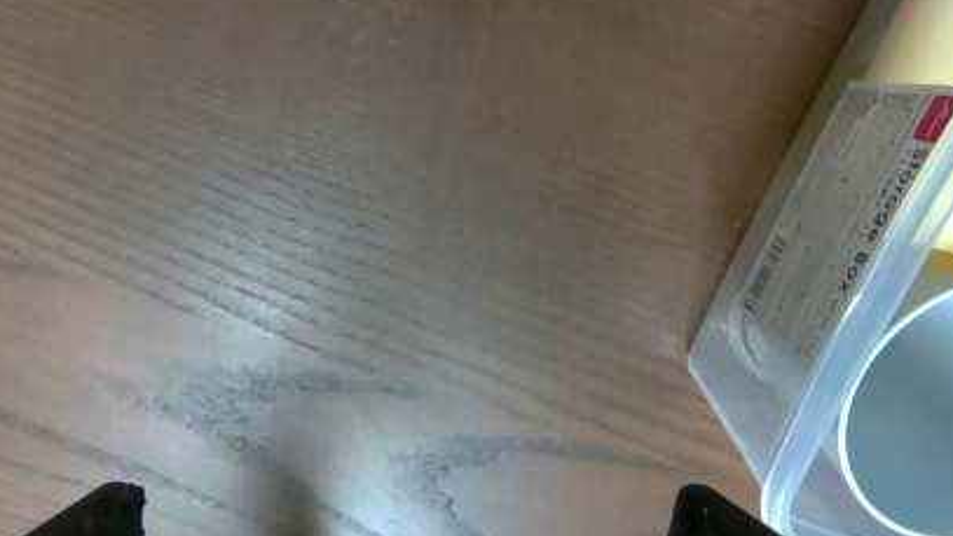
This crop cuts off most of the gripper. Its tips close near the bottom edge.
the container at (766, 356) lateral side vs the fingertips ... right
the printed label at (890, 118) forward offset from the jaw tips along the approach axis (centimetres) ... 13
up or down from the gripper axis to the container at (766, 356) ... down
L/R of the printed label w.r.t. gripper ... right
